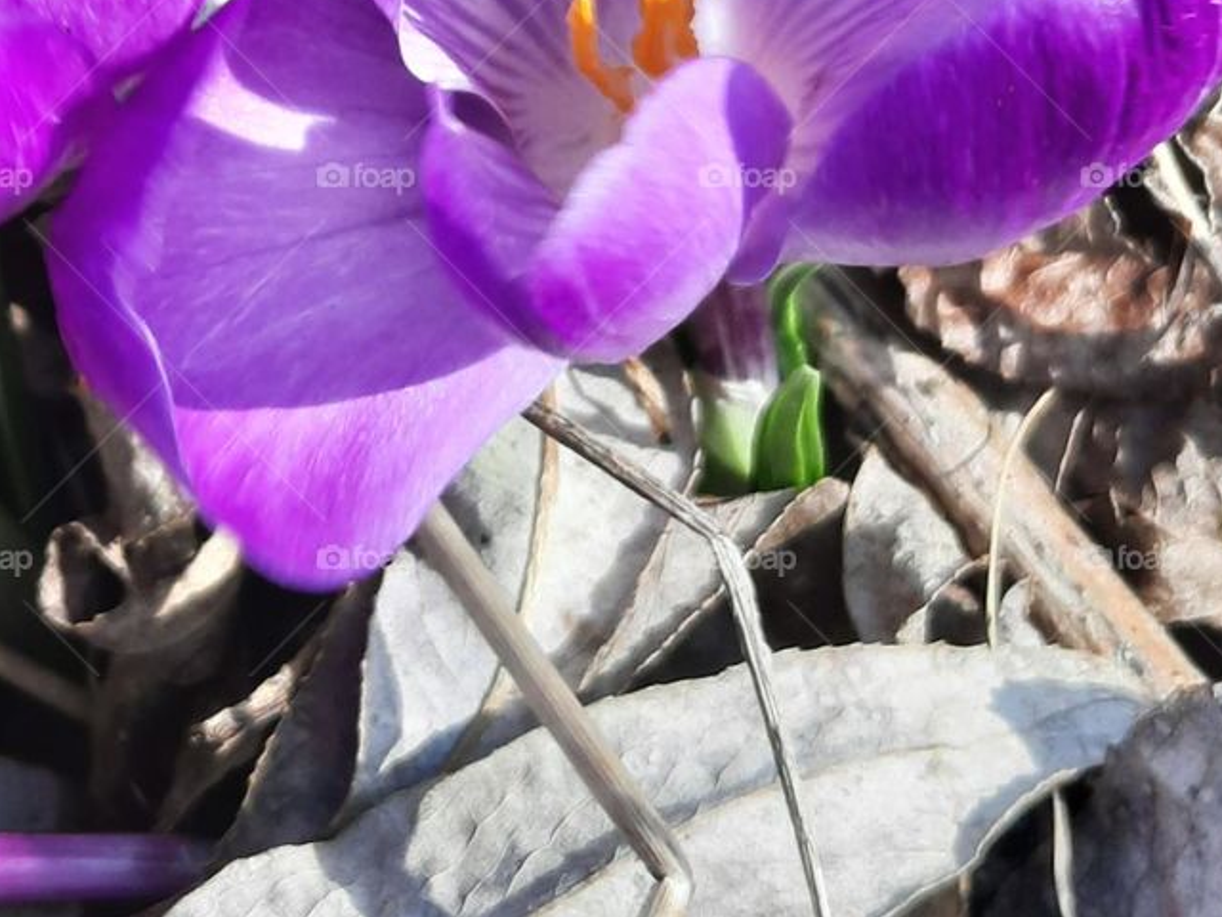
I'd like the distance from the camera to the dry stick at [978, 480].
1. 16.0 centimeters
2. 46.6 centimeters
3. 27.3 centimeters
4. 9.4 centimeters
1
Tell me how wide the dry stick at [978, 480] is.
0.4 centimeters
